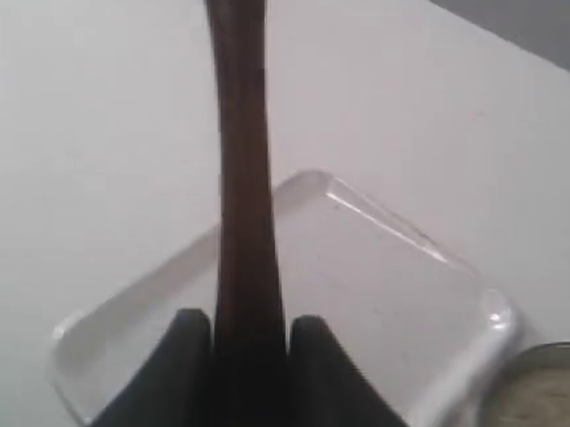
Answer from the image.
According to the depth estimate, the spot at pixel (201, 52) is 649mm from the camera.
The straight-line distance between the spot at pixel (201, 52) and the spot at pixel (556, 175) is 347mm.
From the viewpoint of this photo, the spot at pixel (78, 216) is 495mm away.
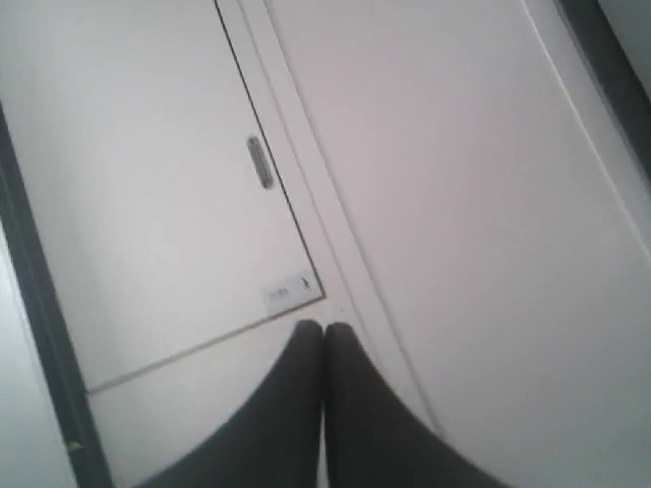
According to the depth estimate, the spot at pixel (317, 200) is 965mm from the camera.
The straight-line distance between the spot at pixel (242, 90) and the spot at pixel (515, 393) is 770mm.
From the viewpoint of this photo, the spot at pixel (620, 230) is 895mm away.
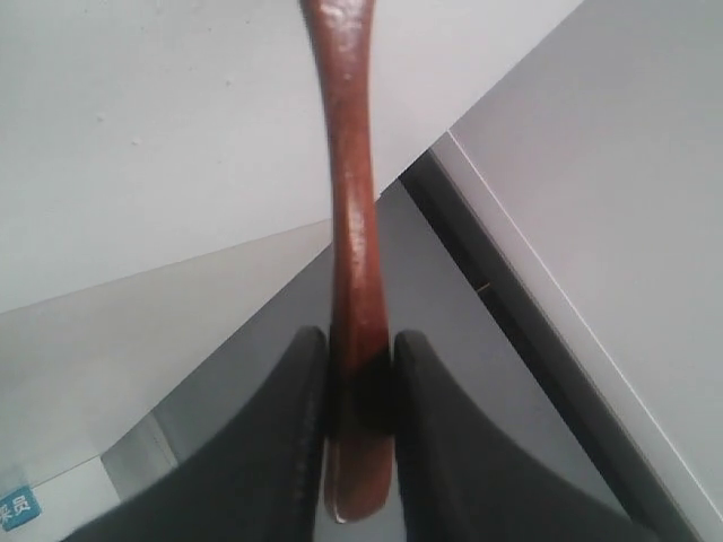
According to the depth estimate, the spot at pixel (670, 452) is 856mm from the camera.
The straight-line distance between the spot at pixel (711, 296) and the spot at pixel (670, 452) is 264mm.
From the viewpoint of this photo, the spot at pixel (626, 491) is 925mm away.
